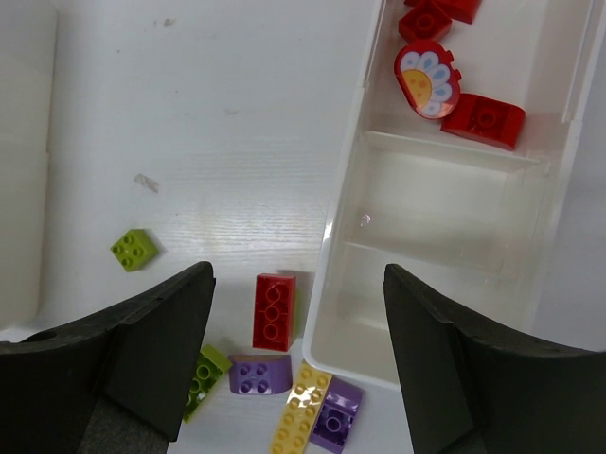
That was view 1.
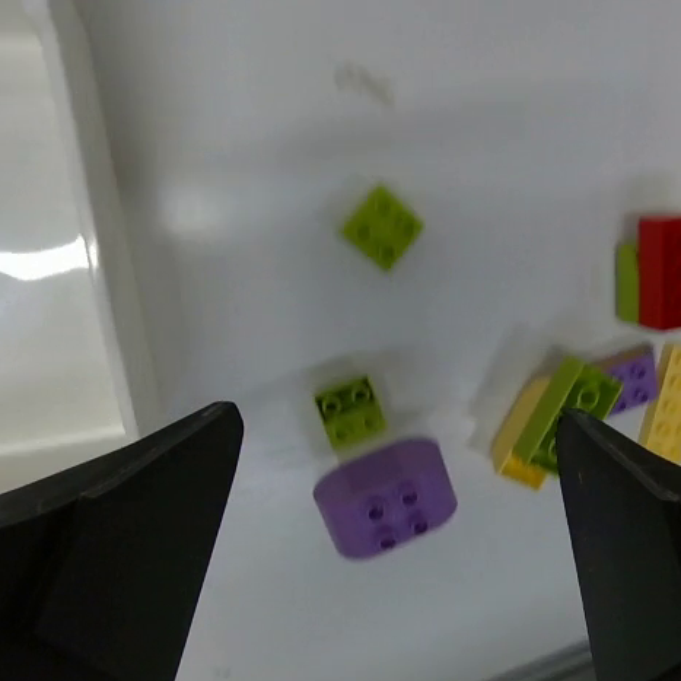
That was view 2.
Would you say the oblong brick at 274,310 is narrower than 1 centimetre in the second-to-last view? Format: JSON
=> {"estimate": false}
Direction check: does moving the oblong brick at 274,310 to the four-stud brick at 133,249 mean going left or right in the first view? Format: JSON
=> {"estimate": "left"}
